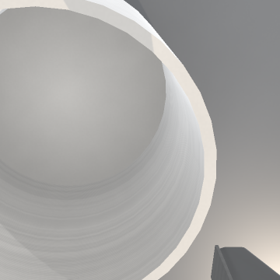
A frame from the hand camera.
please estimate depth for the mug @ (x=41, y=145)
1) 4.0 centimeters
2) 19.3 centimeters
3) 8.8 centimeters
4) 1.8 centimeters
2)

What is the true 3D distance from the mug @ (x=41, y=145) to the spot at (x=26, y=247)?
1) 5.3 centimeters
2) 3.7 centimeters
1)

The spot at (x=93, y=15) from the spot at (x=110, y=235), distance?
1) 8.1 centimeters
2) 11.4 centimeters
1)

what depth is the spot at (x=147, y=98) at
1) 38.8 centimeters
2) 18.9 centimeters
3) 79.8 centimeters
2)

